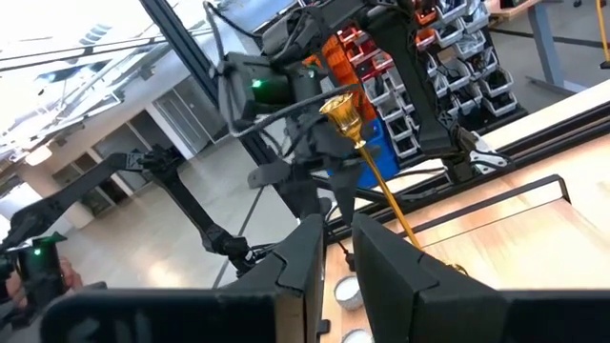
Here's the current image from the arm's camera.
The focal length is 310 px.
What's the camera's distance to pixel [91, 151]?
501.4 centimetres
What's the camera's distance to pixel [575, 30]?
277.5 centimetres
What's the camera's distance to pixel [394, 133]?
229.1 centimetres
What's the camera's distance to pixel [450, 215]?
41.4 centimetres
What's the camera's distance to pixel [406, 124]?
223.4 centimetres
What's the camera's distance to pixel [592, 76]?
211.6 centimetres
